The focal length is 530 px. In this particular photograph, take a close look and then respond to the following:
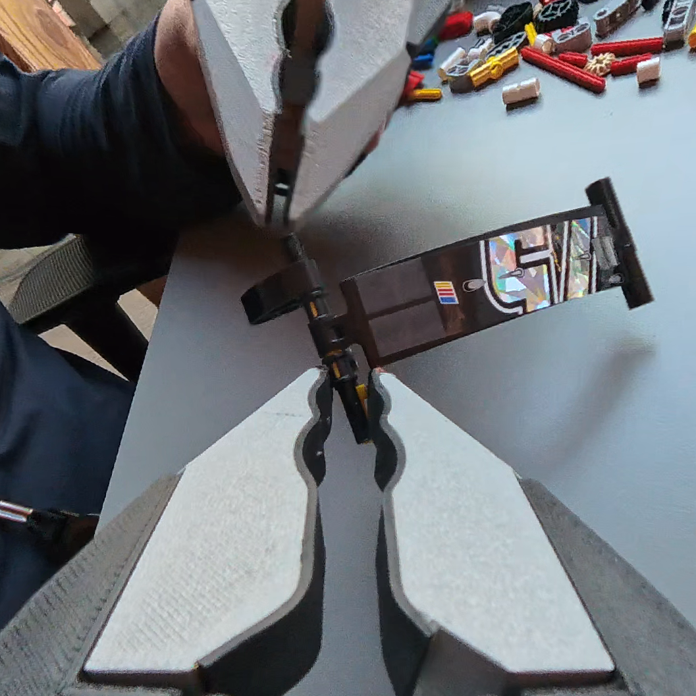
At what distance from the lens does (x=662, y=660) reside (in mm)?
60

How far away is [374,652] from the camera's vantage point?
0.149m

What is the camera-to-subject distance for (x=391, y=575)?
7.2 cm

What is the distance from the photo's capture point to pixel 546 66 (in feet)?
0.920

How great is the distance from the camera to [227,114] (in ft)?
0.492

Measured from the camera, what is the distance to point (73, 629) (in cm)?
6.4

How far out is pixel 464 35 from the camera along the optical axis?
34.6 cm

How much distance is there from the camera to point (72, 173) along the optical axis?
36.6cm
